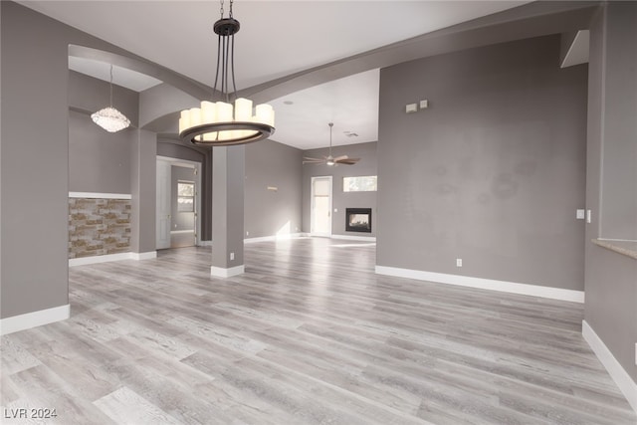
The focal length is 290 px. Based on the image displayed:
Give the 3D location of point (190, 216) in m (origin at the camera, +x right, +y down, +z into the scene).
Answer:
(-3.89, 0.12, 8.84)

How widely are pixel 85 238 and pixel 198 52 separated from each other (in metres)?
4.41

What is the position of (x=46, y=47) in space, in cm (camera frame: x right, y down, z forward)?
(-270, -164, 289)

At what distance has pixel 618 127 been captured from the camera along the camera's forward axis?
2322 millimetres

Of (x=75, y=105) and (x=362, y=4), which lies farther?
(x=75, y=105)

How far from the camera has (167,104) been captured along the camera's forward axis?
5.46 meters

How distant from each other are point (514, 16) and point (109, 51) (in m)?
4.30

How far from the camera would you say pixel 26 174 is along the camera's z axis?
2.78m

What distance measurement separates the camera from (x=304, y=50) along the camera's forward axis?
350cm

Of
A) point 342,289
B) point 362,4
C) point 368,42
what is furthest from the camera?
point 342,289

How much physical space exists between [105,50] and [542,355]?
17.4 ft

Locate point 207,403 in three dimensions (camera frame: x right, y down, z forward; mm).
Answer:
(-651, 1121, 1706)

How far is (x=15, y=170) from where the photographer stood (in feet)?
8.90

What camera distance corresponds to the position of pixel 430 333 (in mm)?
2697

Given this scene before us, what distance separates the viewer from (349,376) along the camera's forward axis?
1991 millimetres

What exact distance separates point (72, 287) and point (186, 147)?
17.4 ft

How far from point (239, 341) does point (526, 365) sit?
2248mm

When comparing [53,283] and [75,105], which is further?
[75,105]

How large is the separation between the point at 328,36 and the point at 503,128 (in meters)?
2.78

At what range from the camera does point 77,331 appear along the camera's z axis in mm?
2680

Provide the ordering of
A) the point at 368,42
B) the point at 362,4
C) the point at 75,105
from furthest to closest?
the point at 75,105
the point at 368,42
the point at 362,4

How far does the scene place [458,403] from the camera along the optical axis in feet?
5.68
